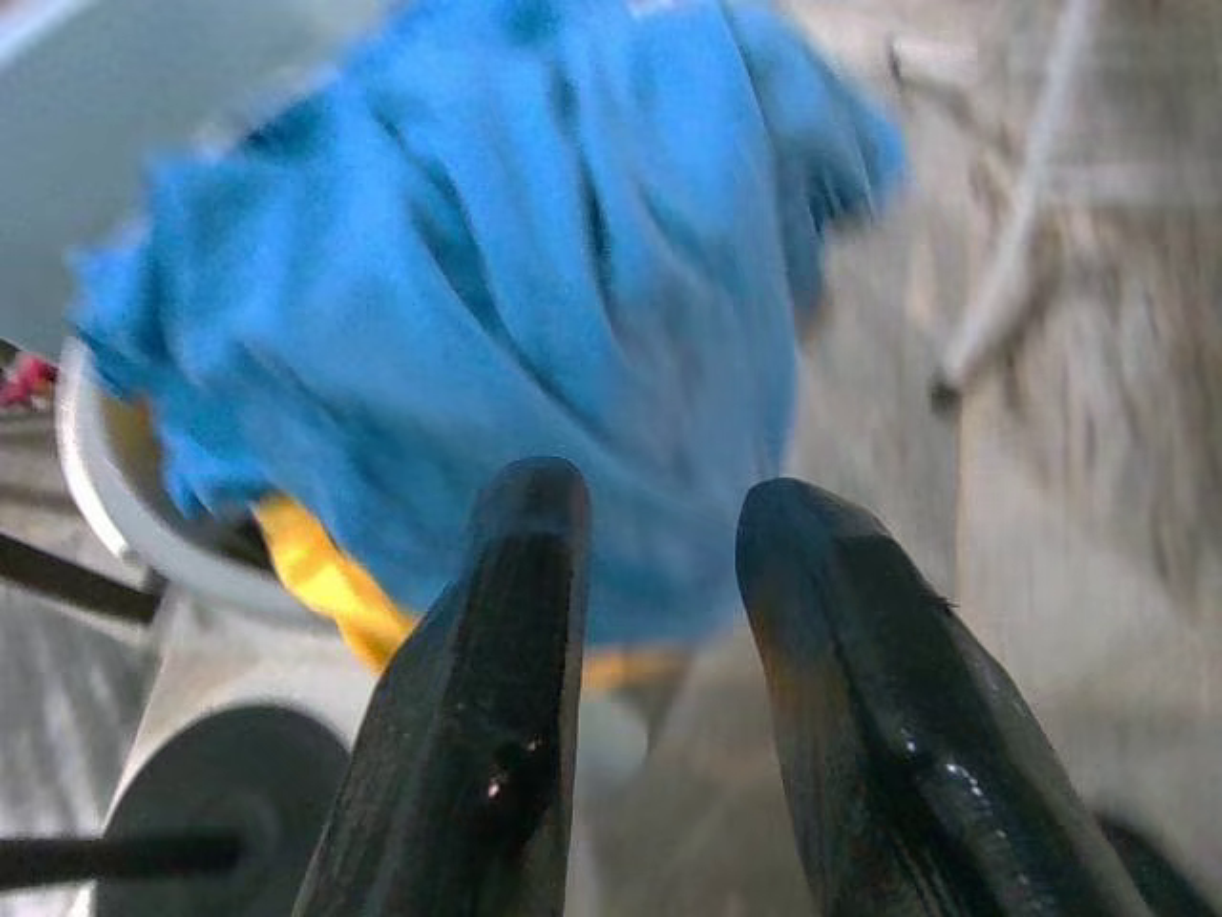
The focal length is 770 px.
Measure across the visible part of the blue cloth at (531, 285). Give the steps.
Real size ≈ 20.4 cm
Opposite edges: (185, 157), (794, 383)
Size in the image = √((794 − 185)² + (383 − 157)²) = 650 px
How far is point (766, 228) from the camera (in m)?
0.223
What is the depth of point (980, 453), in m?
0.873
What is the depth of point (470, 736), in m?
0.056
